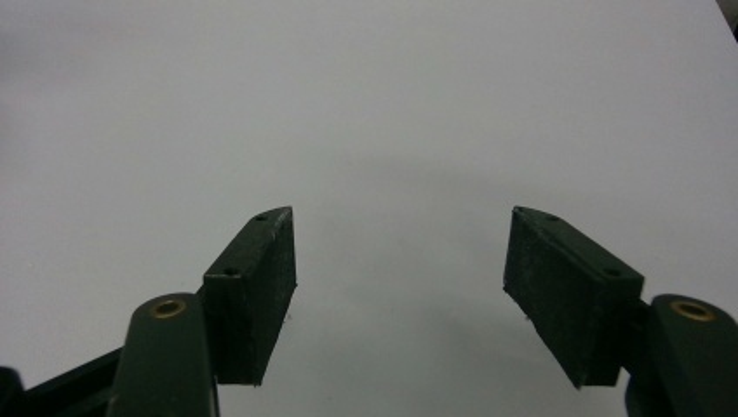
<question>Do you think pixel [342, 367] or pixel [218, 68] is closer to the camera?</question>
<answer>Pixel [342, 367].</answer>
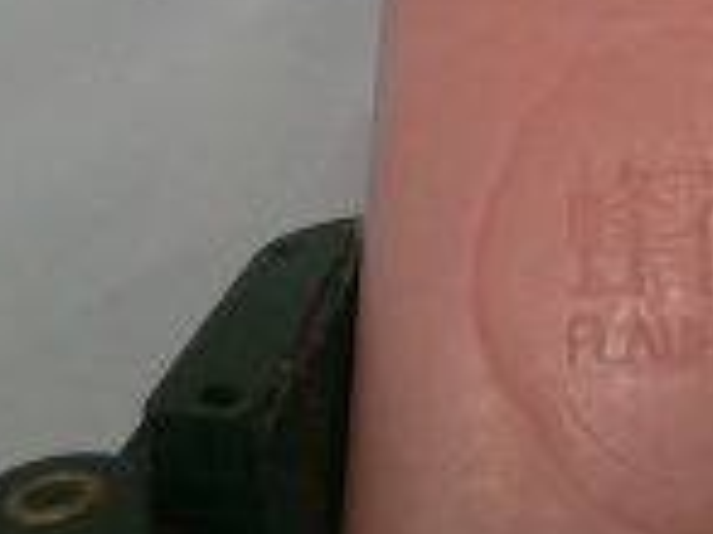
<question>Do you think pixel [303, 351] or pixel [269, 99] is closer to the camera?</question>
<answer>Pixel [303, 351].</answer>
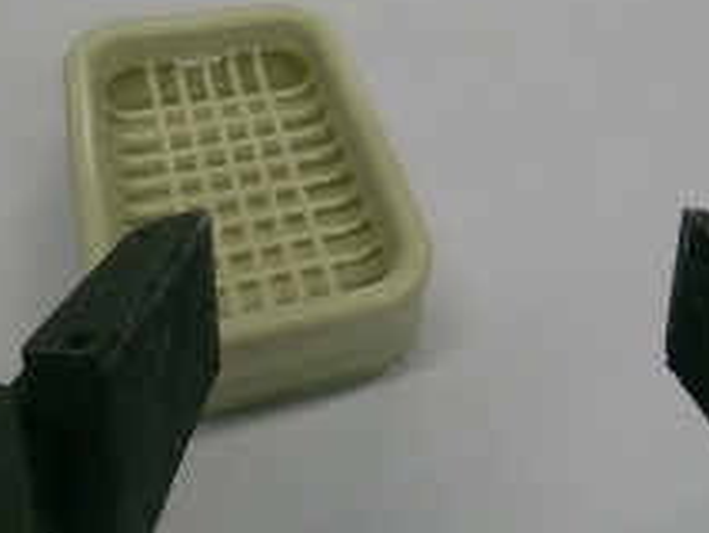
<question>Do you think pixel [98, 444] or pixel [201, 504] is closer to the camera?</question>
<answer>Pixel [98, 444].</answer>
